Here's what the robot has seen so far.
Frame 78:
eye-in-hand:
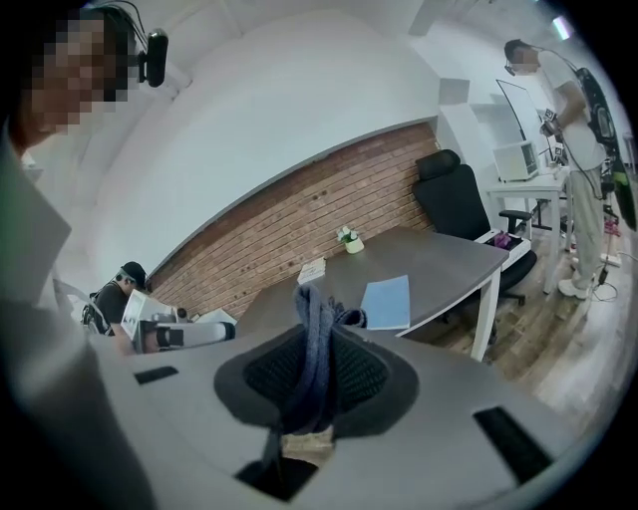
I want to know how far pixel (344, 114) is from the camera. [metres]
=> Approximately 0.749m.
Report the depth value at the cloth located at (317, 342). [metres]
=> Maybe 0.095m.
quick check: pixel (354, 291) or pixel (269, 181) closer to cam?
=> Pixel (354, 291) is nearer.
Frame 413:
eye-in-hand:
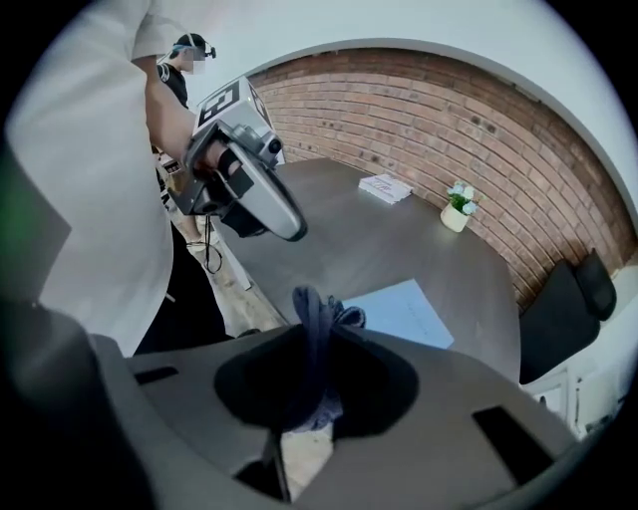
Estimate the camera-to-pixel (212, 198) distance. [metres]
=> Somewhere near 0.142m.
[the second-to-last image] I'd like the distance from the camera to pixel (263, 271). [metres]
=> It's about 1.149m away.
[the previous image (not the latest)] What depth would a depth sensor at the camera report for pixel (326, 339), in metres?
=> Roughly 0.097m from the viewpoint.
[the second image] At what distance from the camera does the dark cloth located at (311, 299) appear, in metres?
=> About 0.113m from the camera.
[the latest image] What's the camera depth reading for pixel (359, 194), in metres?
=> 0.554m from the camera.
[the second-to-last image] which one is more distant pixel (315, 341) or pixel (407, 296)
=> It would be pixel (407, 296).
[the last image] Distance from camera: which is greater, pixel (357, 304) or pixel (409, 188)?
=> Pixel (409, 188) is deeper.
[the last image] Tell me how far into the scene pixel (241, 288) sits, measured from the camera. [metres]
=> Approximately 1.030m.
